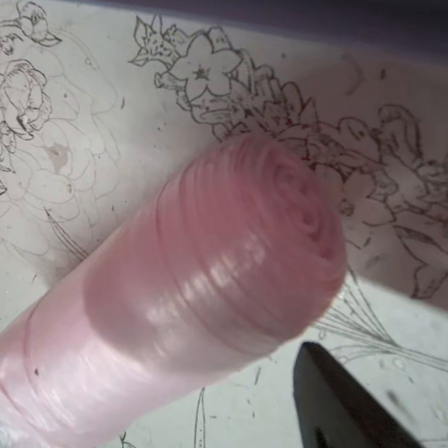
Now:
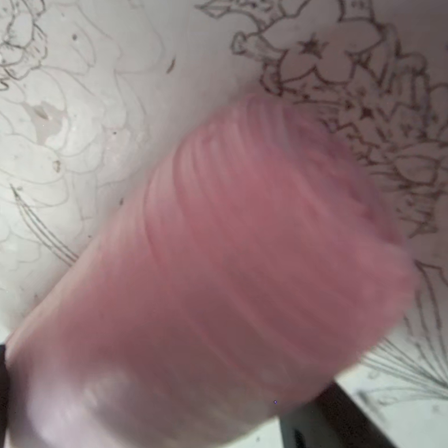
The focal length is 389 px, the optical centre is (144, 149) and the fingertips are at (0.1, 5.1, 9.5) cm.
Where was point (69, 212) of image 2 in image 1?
[82, 222]
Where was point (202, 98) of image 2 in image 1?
[144, 122]
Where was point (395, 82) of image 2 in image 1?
[258, 86]
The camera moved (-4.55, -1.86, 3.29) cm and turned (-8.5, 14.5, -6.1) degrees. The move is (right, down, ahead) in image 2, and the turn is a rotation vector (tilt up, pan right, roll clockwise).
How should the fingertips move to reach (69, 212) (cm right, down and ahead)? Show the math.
Same point in image 1: (82, 222)
Lens distortion: small
With the camera's turn undone = (82, 222) rotated by (8.5, -14.5, 6.1) degrees = (-29, 154)
Shift in x = -29 - 69 = -98 px
Pixels from centre = -29 - 144 = -173 px
Depth = (focal length * move right - pixels from centre * move ahead) / shift = (389 * (-4.55) - (-173) * 3.29) / (-98) = (-1769.95 - (-569.17)) / (-98) = -1200.78 / (-98) = 12.3 cm
Right of the camera = (x - centre x) * depth / focal length = (69 - 144) * 12.3 / 389 = -2.4 cm
Down from the camera = (y - centre y) * depth / focal length = (212 - 149) * 12.3 / 389 = 2.0 cm
Offset = (right, down, depth) - fingertips = (-2.4, 2.0, 12.3) - (0.1, 5.1, 9.5) = (-2.5, -3.1, 2.8) cm
If I closed now, would that point be between the fingertips? no
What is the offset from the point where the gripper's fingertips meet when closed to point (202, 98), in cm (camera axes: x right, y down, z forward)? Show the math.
Same point in image 1: (144, 122)
Lens distortion: small
With the camera's turn undone = (144, 122) rotated by (8.5, -14.5, 6.1) degrees = (49, 56)
Shift in x = 49 - 202 = -153 px
Pixels from centre = 49 - 144 = -95 px
Depth = (focal length * move right - pixels from centre * move ahead) / shift = (389 * (-4.55) - (-95) * 3.29) / (-153) = (-1769.95 - (-312.55)) / (-153) = -1457.4 / (-153) = 9.5 cm
Right of the camera ~ 1.4 cm
Down from the camera ~ -1.1 cm
Offset = (right, down, depth) - fingertips = (1.4, -1.1, 9.5) - (0.1, 5.1, 9.5) = (1.3, -6.2, 0.0) cm
If I closed now, would that point be between the fingertips? no
